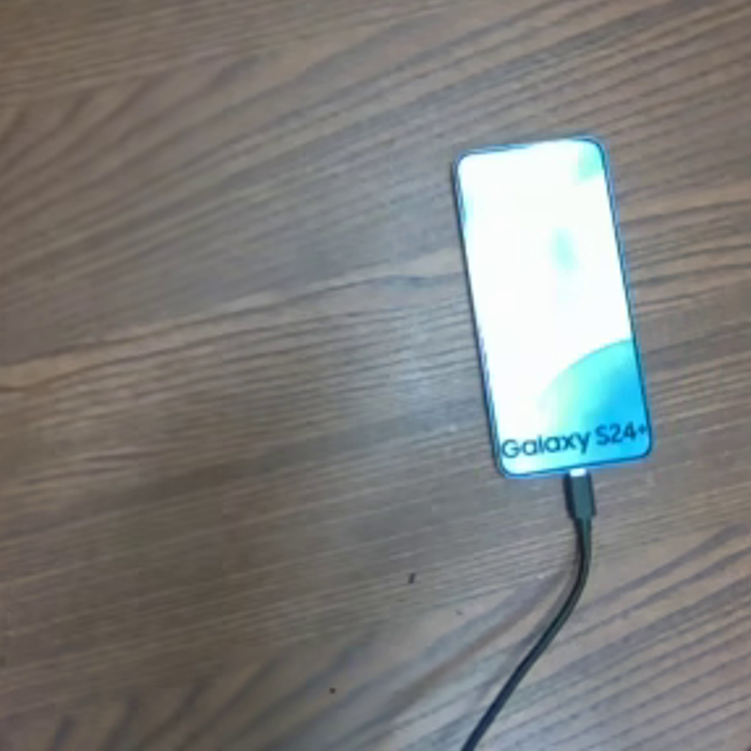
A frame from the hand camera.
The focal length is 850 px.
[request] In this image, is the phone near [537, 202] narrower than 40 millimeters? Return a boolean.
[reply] false
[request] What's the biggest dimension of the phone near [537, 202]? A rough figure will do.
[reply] 157 millimeters
